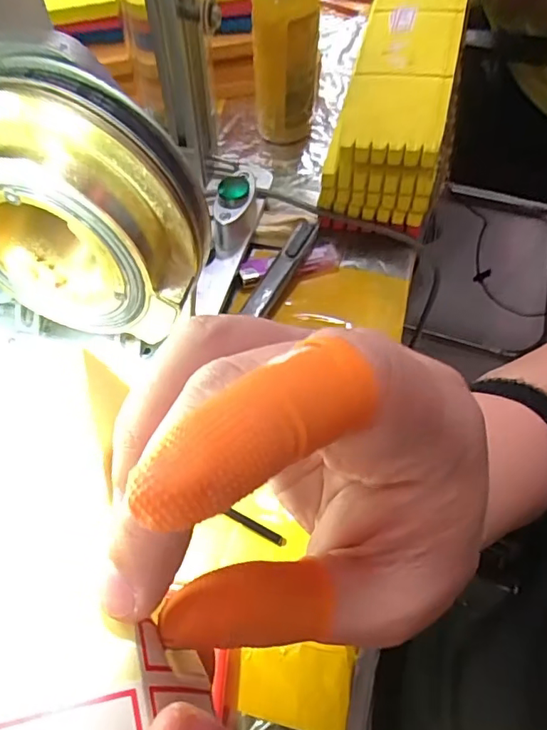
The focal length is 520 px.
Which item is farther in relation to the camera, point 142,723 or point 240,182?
point 240,182

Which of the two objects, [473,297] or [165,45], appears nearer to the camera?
[165,45]

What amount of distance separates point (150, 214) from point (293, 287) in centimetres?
20.3

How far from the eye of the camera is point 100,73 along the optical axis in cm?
20.7

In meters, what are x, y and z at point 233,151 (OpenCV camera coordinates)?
(-0.041, -0.199, 0.526)

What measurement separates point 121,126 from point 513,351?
4.478ft

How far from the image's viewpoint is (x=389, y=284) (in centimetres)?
42.3

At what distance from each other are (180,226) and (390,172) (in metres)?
0.24

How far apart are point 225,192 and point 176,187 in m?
0.20

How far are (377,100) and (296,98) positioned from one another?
102 mm

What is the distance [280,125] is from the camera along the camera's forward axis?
20.58 inches

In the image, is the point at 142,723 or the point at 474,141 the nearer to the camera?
the point at 142,723

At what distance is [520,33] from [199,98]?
0.65 m

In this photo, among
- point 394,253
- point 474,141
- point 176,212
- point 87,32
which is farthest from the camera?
point 474,141

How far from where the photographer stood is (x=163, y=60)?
0.37 metres

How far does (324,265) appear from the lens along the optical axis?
0.43 metres

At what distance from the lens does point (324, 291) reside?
0.42m

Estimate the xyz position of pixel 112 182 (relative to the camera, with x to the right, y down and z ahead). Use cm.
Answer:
(-6.5, -7.2, 21.5)

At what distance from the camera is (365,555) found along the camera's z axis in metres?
0.14

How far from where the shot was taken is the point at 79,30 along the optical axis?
52.1cm

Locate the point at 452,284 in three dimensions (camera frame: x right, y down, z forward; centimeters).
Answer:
(42.4, -18.5, 134.4)

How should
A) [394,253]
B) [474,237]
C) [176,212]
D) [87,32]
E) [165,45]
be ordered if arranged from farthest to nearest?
[474,237] > [87,32] > [394,253] > [165,45] > [176,212]

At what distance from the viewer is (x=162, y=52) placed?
0.37 meters
